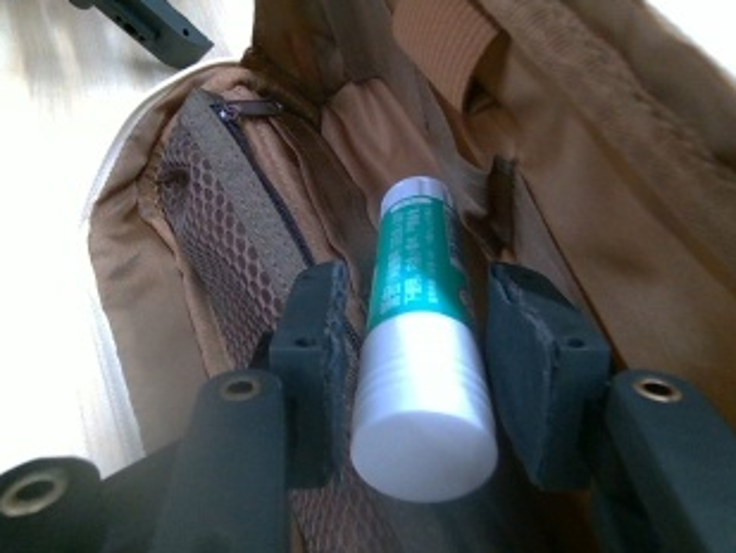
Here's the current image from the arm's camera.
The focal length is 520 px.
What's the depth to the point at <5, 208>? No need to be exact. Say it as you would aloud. nineteen centimetres
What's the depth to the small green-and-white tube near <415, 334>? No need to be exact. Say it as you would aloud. nine centimetres
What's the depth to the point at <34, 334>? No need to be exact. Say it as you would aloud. seventeen centimetres
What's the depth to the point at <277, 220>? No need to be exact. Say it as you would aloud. thirteen centimetres
